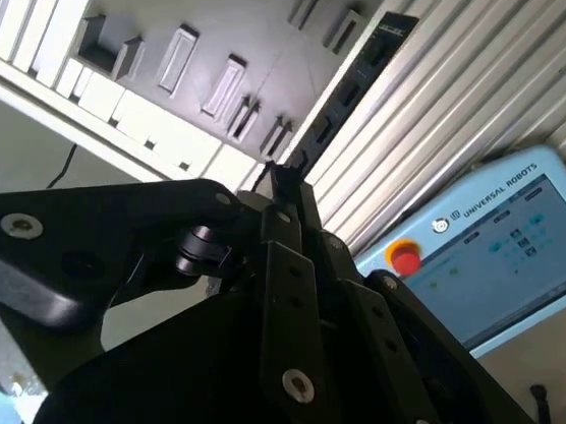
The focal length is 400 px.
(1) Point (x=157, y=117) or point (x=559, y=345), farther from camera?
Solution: point (x=559, y=345)
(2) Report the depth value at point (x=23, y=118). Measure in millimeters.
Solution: 379
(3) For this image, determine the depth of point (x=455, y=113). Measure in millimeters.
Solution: 392
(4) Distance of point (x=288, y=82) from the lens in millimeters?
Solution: 364
